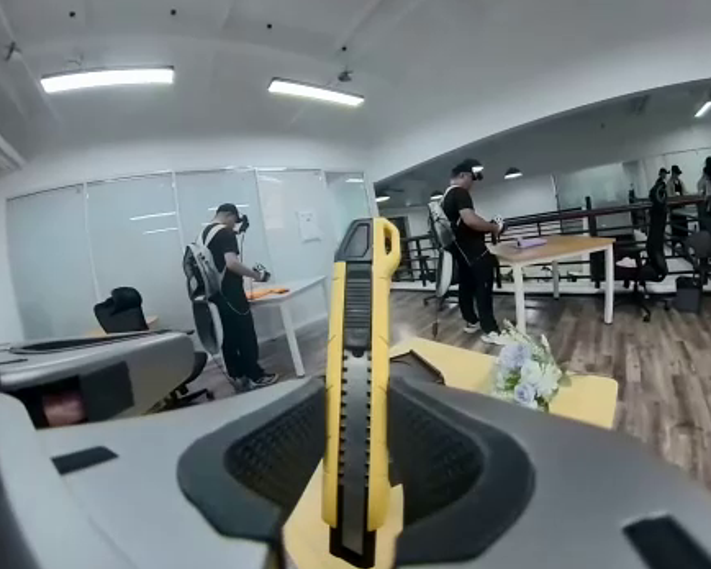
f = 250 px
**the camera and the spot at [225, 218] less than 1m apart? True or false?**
False.

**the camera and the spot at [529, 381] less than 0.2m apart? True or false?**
False.

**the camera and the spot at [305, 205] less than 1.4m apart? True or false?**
False.

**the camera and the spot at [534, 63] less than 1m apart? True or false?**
False.

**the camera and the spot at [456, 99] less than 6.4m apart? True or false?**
True.

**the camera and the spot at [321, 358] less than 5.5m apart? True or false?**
True.

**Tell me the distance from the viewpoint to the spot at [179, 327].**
Around 2.48m.

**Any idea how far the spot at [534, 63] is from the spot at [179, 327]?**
Around 4.97m.

